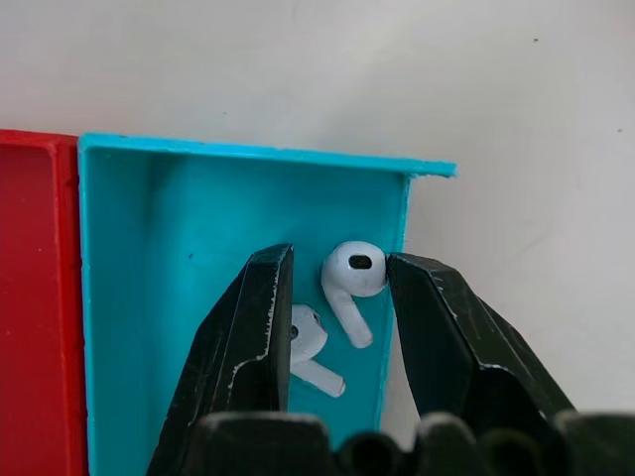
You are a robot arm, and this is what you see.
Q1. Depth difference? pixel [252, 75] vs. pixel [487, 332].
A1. 3.8 cm

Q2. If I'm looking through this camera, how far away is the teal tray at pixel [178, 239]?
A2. 11.1 cm

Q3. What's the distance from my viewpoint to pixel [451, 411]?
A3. 6.6 cm

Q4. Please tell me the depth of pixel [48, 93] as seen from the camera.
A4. 9.9 cm

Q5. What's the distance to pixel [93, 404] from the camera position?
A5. 8.9 cm

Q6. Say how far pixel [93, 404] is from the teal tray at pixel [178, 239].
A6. 4.5 cm

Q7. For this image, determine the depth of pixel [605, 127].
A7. 11.6 cm

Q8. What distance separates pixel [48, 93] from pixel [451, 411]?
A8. 11.8 cm

